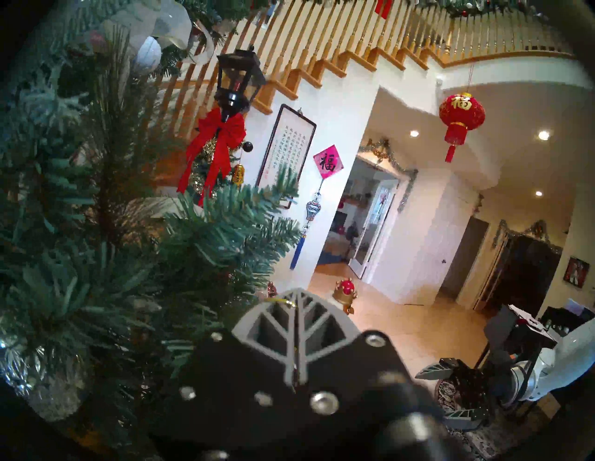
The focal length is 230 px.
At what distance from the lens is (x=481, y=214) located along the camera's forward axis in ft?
14.728

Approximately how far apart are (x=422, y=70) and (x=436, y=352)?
10.181 ft

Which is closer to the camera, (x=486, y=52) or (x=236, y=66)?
(x=236, y=66)

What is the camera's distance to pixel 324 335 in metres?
0.091

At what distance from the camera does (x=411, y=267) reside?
355.9cm

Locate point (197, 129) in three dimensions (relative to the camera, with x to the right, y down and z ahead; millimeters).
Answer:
(-455, -465, 979)

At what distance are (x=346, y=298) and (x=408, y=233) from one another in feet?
11.663

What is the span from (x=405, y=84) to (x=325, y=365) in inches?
98.36

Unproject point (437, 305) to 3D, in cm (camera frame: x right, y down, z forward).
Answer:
(280.0, 148.4, 421.8)

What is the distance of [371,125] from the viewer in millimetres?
2943

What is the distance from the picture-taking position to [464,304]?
179.74 inches

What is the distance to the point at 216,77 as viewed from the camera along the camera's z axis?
1063 millimetres

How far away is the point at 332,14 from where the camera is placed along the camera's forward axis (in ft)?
4.950

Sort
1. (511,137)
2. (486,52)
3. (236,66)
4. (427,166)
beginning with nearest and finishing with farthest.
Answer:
(236,66) < (486,52) < (511,137) < (427,166)

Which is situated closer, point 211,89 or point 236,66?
point 236,66

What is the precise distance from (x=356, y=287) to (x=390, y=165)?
212.2cm

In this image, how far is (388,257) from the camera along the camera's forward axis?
3930 mm

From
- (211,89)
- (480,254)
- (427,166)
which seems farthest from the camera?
(480,254)

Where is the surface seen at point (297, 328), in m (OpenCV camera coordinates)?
(0.000, 0.040, 0.090)

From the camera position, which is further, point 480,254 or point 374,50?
point 480,254

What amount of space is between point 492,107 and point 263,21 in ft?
7.352

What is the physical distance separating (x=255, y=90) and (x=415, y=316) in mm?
3718

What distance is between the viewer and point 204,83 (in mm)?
1020
